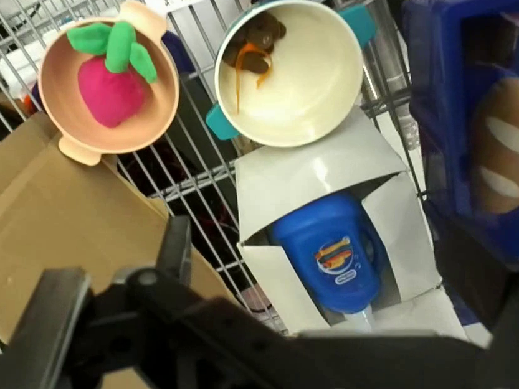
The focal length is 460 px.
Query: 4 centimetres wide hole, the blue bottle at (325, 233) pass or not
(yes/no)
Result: No.
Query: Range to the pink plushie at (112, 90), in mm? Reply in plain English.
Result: Looking through the camera, the pink plushie at (112, 90) is about 383 millimetres away.
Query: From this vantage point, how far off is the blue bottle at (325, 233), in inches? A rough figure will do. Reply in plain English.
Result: From the lens, the blue bottle at (325, 233) is about 14 inches away.
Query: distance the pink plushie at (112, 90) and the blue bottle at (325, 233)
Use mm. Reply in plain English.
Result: As the crow flies, the pink plushie at (112, 90) to the blue bottle at (325, 233) is 211 millimetres.
